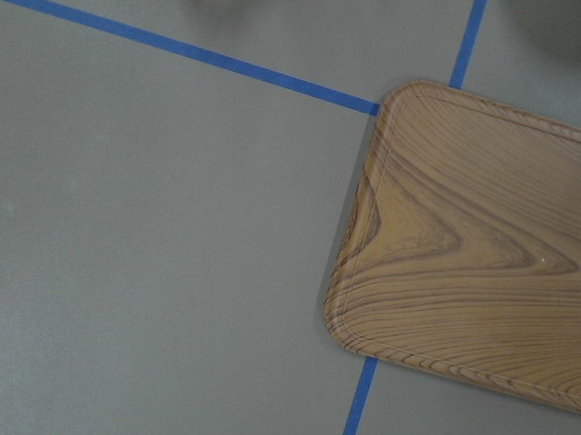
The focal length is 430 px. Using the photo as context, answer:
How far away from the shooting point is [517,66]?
0.337 meters

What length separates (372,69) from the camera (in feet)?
1.089

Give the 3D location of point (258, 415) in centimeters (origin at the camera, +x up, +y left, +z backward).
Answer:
(-15.1, 2.4, -32.7)

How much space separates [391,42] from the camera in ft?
1.091

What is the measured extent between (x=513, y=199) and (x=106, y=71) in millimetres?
319

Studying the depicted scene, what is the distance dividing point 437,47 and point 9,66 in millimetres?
323

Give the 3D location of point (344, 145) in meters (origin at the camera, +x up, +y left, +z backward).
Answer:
(0.055, -0.041, -0.330)

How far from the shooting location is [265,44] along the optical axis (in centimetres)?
32.8

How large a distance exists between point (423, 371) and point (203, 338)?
171 mm

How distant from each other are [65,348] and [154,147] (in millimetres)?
165

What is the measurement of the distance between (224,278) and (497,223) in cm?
21.0

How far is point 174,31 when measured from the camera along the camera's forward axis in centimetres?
32.5

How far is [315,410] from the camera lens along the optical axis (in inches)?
12.98

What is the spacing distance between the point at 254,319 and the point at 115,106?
7.54 inches

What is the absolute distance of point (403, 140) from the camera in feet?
1.053

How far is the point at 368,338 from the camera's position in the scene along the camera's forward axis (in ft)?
1.049

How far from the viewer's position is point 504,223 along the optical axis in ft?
1.062

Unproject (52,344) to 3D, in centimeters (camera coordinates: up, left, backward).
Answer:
(-9.5, 17.8, -32.0)
